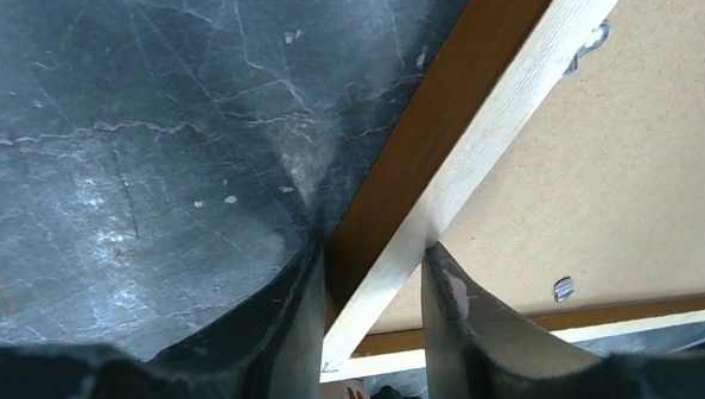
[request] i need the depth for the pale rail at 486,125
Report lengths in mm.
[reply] About 104 mm from the camera.
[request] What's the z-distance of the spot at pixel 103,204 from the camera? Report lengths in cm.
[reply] About 11.4 cm.
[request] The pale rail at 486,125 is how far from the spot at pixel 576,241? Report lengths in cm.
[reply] My estimate is 11.2 cm.
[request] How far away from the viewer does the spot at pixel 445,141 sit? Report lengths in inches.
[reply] It's about 4.3 in away.
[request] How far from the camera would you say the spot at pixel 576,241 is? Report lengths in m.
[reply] The camera is 0.194 m from the spot at pixel 576,241.
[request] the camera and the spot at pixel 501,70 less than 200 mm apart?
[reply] yep
